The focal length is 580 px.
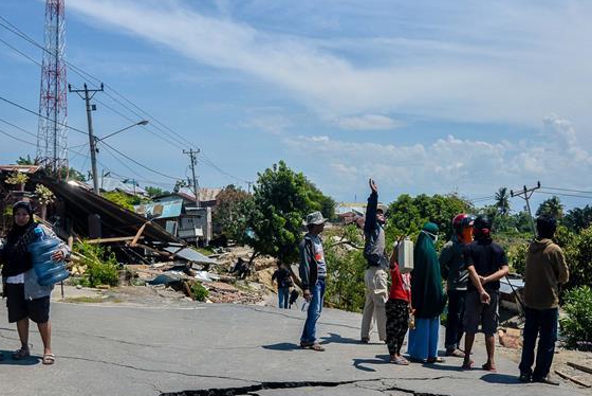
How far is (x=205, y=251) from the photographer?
37.4m

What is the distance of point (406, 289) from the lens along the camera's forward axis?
21.8 ft

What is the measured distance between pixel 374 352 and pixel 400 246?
5.02ft

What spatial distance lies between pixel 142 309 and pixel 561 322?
877 cm

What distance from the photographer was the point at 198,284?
1781 centimetres

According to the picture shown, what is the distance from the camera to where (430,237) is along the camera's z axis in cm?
669

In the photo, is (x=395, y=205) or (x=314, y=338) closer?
(x=314, y=338)

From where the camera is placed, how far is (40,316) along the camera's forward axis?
558 cm

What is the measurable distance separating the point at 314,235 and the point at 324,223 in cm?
23

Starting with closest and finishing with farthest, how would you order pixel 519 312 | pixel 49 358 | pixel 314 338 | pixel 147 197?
pixel 49 358, pixel 314 338, pixel 519 312, pixel 147 197

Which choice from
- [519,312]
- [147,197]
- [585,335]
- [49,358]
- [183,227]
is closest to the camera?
[49,358]

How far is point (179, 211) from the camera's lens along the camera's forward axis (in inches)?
1940

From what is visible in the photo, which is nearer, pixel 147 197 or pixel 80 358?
pixel 80 358

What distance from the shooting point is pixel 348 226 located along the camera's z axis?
21254mm

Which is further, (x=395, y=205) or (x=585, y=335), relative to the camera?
(x=395, y=205)

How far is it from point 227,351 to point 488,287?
3.23m

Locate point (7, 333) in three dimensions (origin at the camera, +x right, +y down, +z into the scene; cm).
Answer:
(-362, 170, 726)

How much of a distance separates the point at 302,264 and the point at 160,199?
50.6m

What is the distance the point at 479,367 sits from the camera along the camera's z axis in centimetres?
677

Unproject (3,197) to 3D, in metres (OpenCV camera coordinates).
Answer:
(-8.03, 0.00, 16.08)

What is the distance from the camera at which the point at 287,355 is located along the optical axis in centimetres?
677

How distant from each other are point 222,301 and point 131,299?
5771mm

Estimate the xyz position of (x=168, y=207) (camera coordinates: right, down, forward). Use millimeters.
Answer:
(-10706, 806, 48939)
